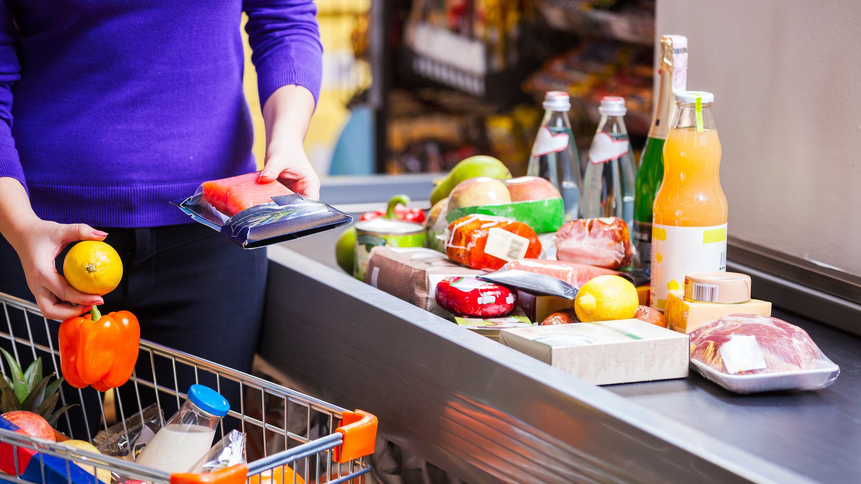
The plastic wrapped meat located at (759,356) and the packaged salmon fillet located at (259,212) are 1.9 ft apart.
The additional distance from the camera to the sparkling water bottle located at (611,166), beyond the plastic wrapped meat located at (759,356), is 1.6 ft.
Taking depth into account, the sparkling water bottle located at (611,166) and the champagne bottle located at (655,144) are 0.3 ft apart.
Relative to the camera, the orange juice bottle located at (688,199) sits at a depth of 4.7 ft.
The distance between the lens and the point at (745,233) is 5.7 ft.
